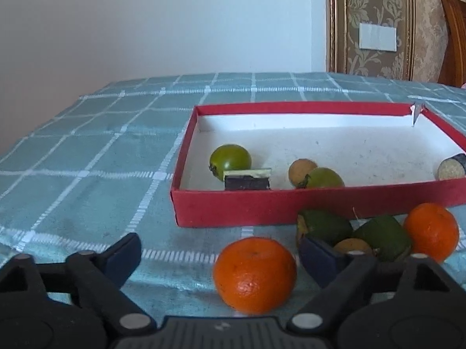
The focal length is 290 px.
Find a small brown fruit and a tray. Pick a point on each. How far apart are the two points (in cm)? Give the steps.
Small brown fruit: at (300, 168), depth ≈ 23.6 cm
Tray: at (387, 159), depth ≈ 28.6 cm
Gap across the image ≈ 11.8 cm
Depth gap = 28.6 - 23.6 = 5.0 cm
Distance = √(gap across the image² + depth gap²) = √(11.8² + 5.0²) = 12.8 cm
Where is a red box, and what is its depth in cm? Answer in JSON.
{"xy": [197, 208], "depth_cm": 20.1}
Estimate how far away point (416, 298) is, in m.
0.060
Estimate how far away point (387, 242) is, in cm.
15.0
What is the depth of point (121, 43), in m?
0.808
